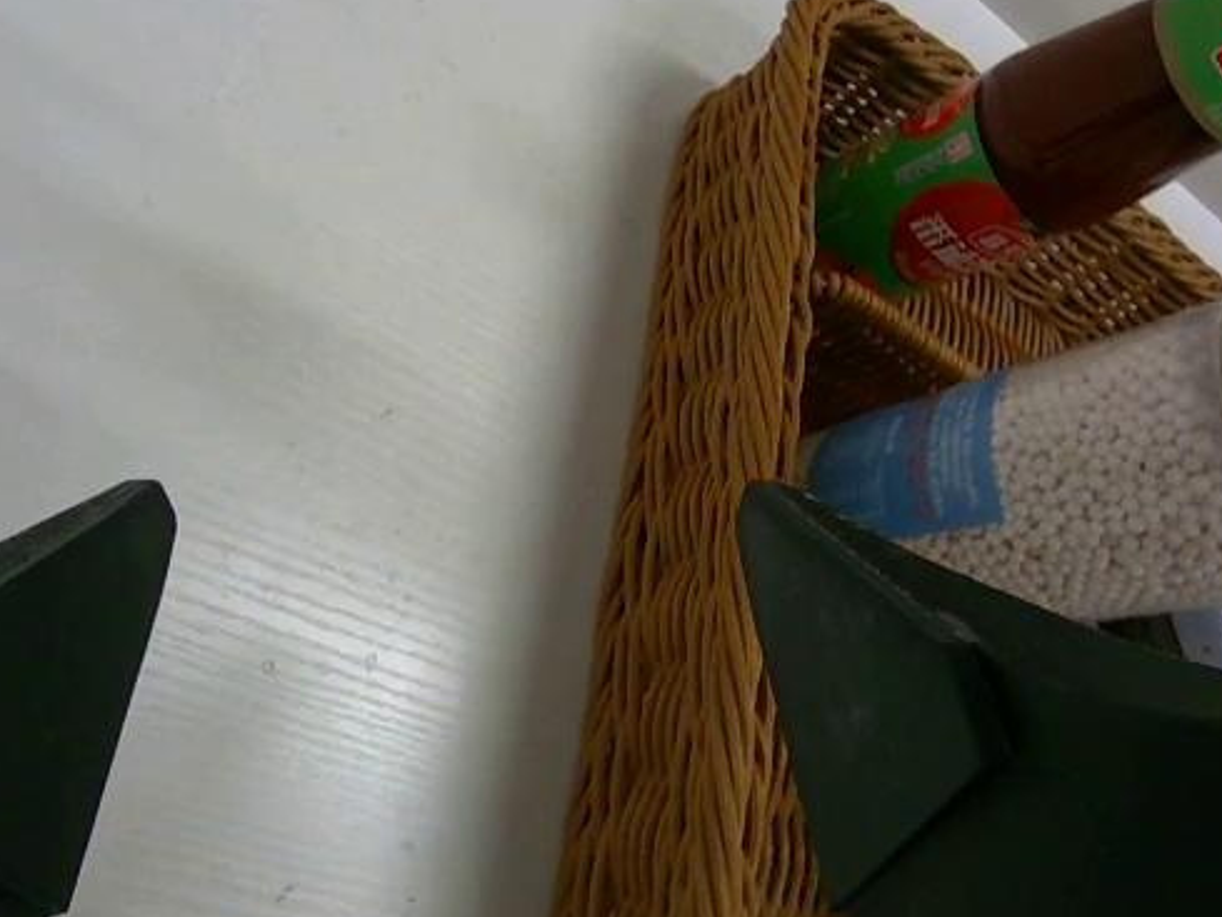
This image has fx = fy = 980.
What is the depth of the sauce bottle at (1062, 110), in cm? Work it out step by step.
Actual size ≈ 5.0 cm
Opposite edges: (1036, 46), (1108, 217)
Size in pixels = √((1108 - 1036)² + (217 - 46)²) = 186 px
Distance from the camera = focal length · actual size / size in pixels = 980 · 5.0 / 186 = 26.3 cm
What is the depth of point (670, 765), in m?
0.21
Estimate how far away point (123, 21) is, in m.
0.24
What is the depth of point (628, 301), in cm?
30.3
